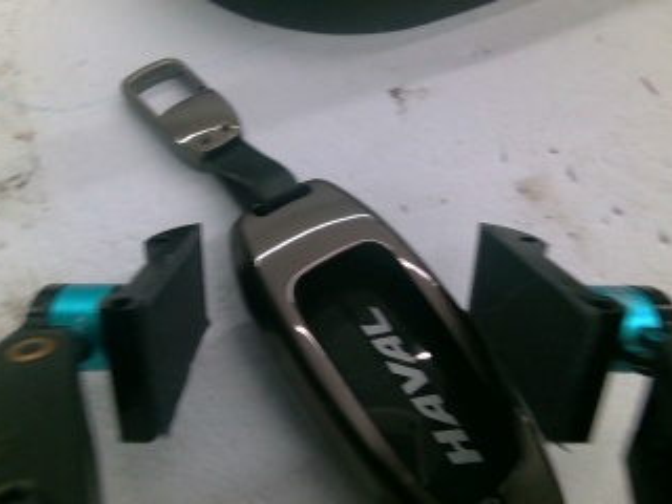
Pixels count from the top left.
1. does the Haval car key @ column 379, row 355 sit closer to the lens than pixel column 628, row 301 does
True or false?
false
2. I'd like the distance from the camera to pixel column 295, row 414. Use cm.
10.2
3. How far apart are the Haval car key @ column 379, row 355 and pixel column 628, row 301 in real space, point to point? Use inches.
1.9
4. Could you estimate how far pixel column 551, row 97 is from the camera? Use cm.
15.8
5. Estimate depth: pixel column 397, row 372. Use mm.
100
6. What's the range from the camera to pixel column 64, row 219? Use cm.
11.6
